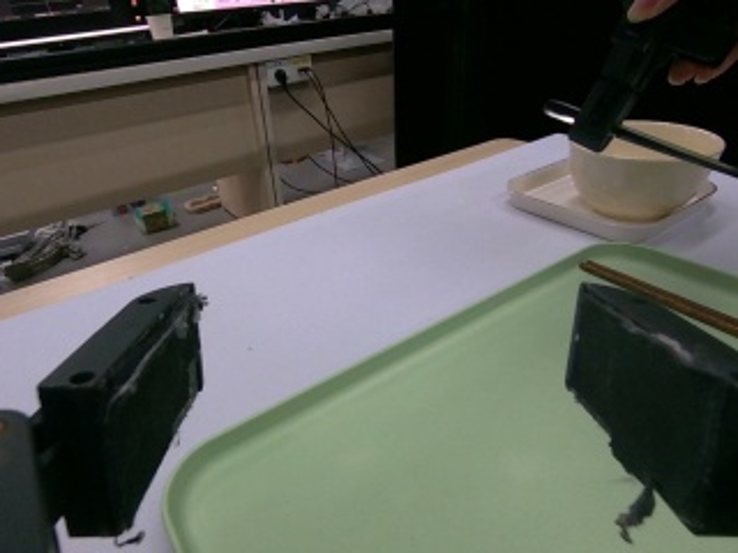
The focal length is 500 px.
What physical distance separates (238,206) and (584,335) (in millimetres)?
2171

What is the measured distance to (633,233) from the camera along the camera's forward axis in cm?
42.4

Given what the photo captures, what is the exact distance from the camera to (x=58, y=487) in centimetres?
6.2

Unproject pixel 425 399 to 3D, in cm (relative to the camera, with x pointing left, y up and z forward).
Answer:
(-3.1, -7.0, 28.4)

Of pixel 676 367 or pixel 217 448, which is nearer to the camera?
pixel 676 367

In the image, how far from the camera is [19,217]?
145.2 cm

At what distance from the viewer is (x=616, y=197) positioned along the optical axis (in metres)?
0.434

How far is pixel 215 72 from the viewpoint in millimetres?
1574

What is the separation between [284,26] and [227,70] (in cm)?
23.4

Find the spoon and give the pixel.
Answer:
(686,155)

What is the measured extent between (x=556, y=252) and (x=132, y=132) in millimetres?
1472

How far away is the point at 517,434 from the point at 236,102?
1.630 meters

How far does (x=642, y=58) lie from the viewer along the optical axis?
28.3cm

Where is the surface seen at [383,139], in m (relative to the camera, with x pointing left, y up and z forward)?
(-0.059, 0.568, 2.080)

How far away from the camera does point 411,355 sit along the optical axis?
1.034 ft

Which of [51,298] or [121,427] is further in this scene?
[51,298]

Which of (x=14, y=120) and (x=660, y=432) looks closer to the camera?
(x=660, y=432)

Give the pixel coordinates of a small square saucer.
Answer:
[550, 192]

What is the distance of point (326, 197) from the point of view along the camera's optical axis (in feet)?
2.032
